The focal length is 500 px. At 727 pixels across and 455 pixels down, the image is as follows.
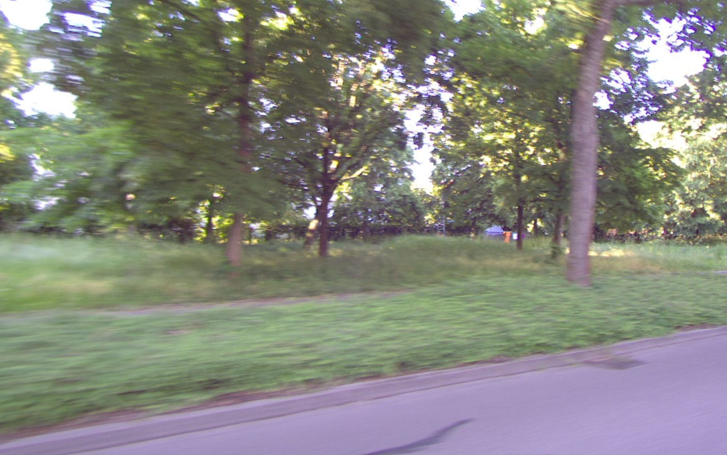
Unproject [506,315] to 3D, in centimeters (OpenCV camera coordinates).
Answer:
(193, 114, 663)

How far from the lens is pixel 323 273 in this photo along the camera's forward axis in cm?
1284

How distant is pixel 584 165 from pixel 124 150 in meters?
8.34

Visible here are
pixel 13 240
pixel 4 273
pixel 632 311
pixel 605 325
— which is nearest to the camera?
pixel 605 325

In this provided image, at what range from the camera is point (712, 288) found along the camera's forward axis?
925 cm

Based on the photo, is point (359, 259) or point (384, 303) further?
point (359, 259)

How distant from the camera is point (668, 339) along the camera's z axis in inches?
297

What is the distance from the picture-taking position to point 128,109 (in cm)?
873

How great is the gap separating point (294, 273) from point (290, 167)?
32.3 feet

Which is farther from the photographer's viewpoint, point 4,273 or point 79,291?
point 4,273

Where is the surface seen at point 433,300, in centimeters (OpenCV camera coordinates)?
(104, 103, 728)

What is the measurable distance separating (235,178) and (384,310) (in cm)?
524

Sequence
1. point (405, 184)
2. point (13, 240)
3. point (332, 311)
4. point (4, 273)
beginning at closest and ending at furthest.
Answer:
point (332, 311) < point (4, 273) < point (13, 240) < point (405, 184)

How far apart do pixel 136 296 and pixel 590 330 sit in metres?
7.81

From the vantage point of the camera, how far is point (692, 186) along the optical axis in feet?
111

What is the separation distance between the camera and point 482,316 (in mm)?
6584

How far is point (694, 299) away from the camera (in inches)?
344

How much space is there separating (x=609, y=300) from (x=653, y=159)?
37.5 feet

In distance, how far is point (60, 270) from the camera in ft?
34.7

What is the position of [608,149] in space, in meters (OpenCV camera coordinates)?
(8.79, -2.71, 17.44)

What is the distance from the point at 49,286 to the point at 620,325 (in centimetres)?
966

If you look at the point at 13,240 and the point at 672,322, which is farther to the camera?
the point at 13,240

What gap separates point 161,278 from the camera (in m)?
10.5
